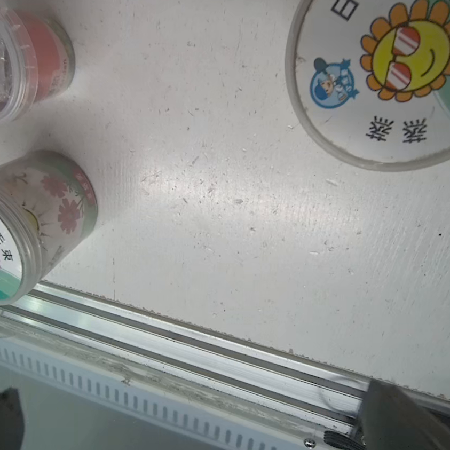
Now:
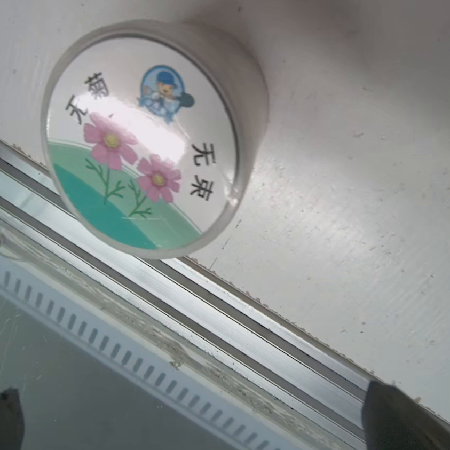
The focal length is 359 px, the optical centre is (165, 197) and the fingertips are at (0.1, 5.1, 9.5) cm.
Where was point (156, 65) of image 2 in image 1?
out of view
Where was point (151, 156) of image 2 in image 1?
out of view
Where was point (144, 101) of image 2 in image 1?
out of view
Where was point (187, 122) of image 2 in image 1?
out of view
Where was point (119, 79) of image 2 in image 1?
out of view
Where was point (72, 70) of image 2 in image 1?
out of view
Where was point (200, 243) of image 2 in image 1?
[26, 284]
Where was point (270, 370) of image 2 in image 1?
[187, 363]
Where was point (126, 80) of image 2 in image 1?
out of view
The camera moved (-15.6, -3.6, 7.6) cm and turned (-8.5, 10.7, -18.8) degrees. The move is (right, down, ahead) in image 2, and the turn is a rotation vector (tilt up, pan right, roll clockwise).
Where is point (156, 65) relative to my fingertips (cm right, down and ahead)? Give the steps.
Same point in image 1: out of view, so can't triangulate
Depth ≈ 12.0 cm
Right of the camera ≈ -0.3 cm
Down from the camera ≈ -4.2 cm
From the fingertips = (right, down, depth) − fingertips = (-0.3, -4.2, 12.0) − (0.1, 5.1, 9.5) = (-0.4, -9.3, 2.5) cm
Between the fingers? no
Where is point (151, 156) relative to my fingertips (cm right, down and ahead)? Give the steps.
Same point in image 1: out of view, so can't triangulate
Depth ≈ 13.3 cm
Right of the camera = (x − centre x) × depth / focal length = (151 − 165) × 13.3 / 359 = -0.5 cm
Down from the camera = (y − centre y) × depth / focal length = (156 − 197) × 13.3 / 359 = -1.5 cm
From the fingertips = (right, down, depth) − fingertips = (-0.5, -1.5, 13.3) − (0.1, 5.1, 9.5) = (-0.6, -6.6, 3.8) cm
Between the fingers? no
